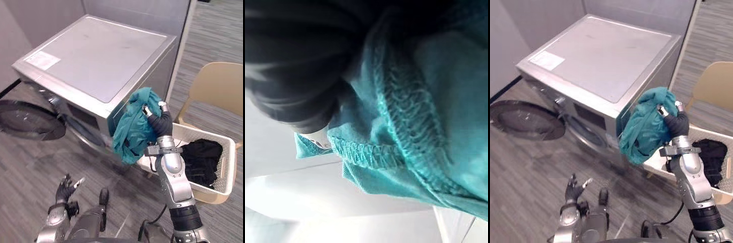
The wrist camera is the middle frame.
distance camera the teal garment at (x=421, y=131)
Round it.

Maybe 5 cm.

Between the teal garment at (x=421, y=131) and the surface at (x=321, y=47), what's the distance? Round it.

roughly 4 cm

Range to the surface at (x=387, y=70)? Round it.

5 cm from the camera.

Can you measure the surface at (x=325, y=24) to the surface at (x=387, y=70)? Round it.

That's roughly 2 cm.

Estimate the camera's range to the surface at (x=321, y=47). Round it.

Depth: 5 cm.

